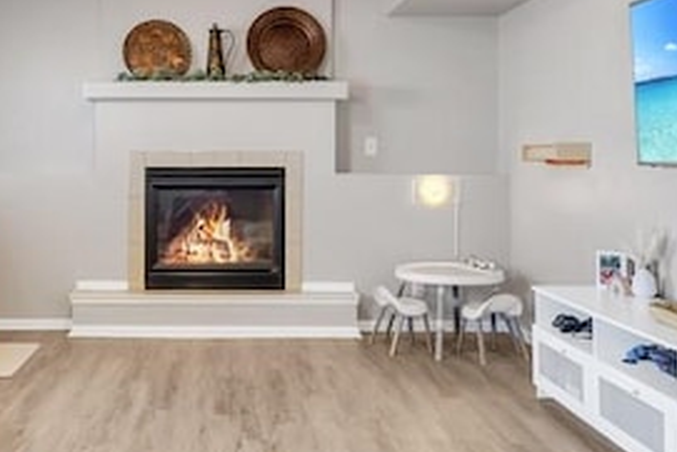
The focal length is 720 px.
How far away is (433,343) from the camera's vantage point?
16.8 ft

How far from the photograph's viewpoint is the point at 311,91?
5209 millimetres

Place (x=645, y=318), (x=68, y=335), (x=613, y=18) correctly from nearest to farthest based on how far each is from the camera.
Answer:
1. (x=645, y=318)
2. (x=613, y=18)
3. (x=68, y=335)

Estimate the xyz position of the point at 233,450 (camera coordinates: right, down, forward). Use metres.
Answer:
(-0.47, 0.96, 3.11)

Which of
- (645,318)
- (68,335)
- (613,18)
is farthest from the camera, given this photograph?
(68,335)

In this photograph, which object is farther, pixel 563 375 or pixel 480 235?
pixel 480 235

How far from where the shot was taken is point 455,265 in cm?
512

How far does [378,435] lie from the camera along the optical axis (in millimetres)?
3395

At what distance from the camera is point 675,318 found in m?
3.05

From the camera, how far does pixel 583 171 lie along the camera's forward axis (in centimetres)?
443

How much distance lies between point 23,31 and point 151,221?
176 centimetres

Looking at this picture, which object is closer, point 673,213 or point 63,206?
point 673,213

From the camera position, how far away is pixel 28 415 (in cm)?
336

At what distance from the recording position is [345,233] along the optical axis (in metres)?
5.36

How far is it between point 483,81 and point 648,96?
2.27 meters

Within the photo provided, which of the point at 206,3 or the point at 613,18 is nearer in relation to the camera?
the point at 613,18

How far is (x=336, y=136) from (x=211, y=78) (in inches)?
41.1

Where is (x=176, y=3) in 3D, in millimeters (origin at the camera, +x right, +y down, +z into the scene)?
(-1233, -1676, 5170)

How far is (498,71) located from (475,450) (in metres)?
3.25

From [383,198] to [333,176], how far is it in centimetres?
40

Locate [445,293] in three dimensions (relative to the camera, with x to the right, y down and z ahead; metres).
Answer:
(0.72, 0.47, 5.43)

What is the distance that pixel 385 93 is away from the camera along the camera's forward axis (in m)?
5.58

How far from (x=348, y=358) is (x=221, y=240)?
4.40ft
